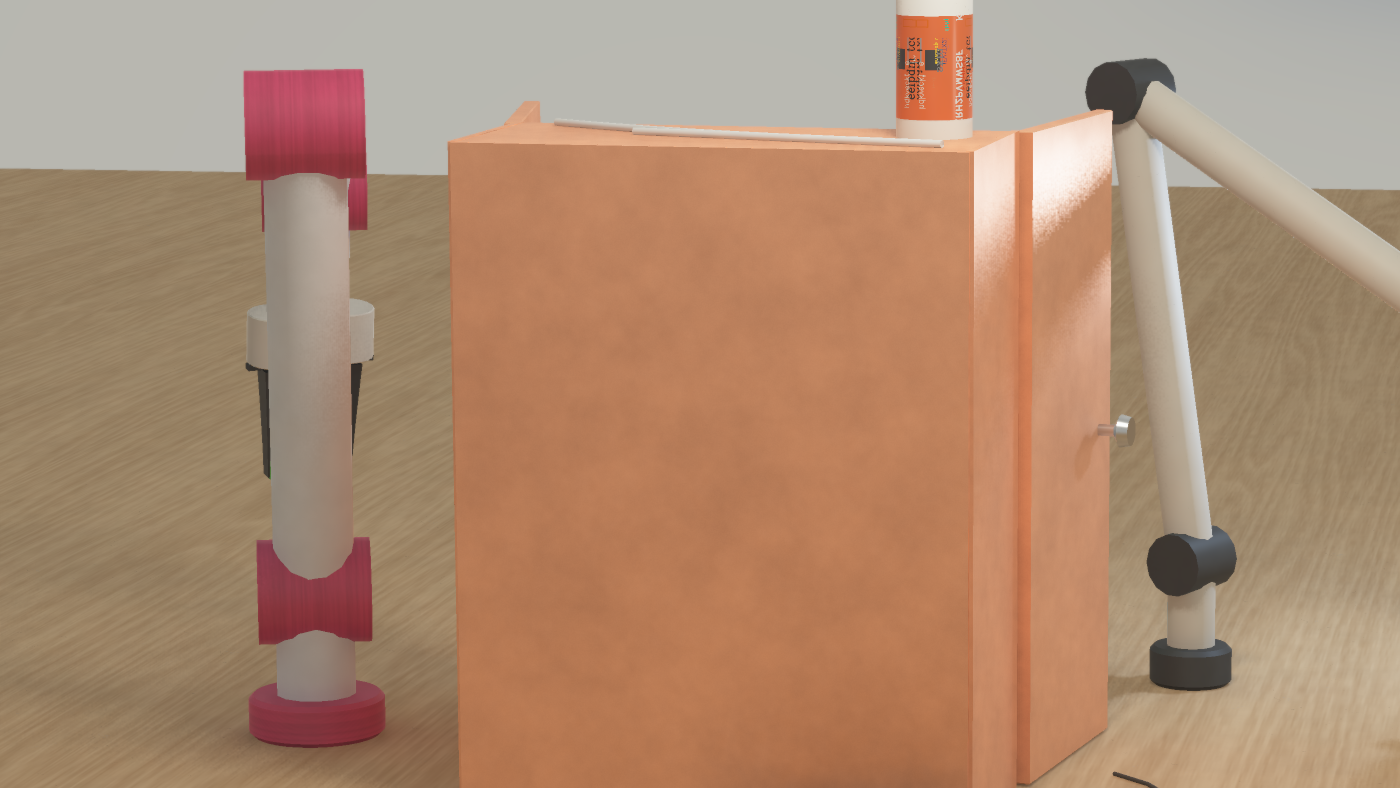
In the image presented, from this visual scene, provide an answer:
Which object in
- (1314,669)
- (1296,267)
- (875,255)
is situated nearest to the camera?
(875,255)

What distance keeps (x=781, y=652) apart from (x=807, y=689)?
0.114ft

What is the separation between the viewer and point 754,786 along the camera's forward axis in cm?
308.9

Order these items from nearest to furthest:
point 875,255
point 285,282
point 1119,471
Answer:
1. point 875,255
2. point 285,282
3. point 1119,471

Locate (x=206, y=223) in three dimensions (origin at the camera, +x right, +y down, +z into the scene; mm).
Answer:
(-884, -305, 7153)

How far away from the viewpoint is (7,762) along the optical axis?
331.6 centimetres

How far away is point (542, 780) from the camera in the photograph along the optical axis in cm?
313.7

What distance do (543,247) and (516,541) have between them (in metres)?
0.233

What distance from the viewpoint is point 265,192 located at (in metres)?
3.222

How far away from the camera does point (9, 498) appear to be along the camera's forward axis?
450.2 cm

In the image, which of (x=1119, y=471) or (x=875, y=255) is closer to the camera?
(x=875, y=255)

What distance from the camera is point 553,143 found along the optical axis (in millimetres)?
3060

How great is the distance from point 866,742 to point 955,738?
70 millimetres

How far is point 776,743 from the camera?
307.8 cm

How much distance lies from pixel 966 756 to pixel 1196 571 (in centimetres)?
53.9

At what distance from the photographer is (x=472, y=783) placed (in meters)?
3.154

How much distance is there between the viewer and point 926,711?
119.73 inches

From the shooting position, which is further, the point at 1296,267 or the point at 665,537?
the point at 1296,267

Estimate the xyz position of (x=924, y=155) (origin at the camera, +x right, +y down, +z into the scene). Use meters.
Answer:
(0.167, -0.178, 2.974)

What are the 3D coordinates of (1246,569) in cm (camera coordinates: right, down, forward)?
(55.5, 17.8, 405.5)

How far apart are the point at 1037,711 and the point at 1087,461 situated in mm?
222

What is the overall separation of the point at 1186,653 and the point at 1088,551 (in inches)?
10.14

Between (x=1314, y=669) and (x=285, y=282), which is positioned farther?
(x=1314, y=669)
